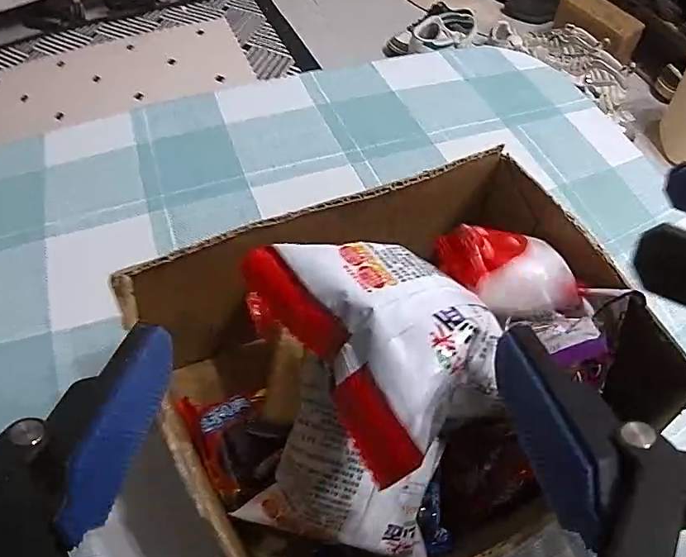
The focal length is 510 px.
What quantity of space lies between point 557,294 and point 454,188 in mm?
88

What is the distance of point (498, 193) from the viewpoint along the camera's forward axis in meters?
0.283

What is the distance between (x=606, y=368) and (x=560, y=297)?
4.5cm

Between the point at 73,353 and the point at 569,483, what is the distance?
0.302 metres

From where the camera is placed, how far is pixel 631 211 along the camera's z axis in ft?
1.363

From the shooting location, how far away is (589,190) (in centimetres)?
42.5

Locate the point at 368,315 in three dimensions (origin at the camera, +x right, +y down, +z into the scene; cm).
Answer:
(0.8, 1.1, 15.6)

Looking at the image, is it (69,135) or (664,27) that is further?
(664,27)

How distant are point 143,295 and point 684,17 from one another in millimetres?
1757

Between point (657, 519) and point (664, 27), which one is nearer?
point (657, 519)

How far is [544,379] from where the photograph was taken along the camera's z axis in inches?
3.63

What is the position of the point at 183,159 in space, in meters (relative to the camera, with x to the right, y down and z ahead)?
(-0.129, -0.094, 0.390)

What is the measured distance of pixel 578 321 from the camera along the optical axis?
8.44 inches

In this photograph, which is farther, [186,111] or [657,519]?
[186,111]

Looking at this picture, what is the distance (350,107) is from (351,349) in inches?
13.39

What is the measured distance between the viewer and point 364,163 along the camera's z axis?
1.345ft

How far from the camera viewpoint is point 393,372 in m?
0.147

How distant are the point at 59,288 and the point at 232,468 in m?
0.183

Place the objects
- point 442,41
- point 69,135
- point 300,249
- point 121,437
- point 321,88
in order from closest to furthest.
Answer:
point 121,437
point 300,249
point 69,135
point 321,88
point 442,41

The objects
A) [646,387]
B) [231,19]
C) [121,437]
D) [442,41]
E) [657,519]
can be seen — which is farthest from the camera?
[231,19]

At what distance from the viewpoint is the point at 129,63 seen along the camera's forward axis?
1186 millimetres

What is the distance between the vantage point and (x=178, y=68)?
1.182 meters

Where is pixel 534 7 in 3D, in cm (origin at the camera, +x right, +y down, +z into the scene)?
(68.8, -92.8, 151.5)
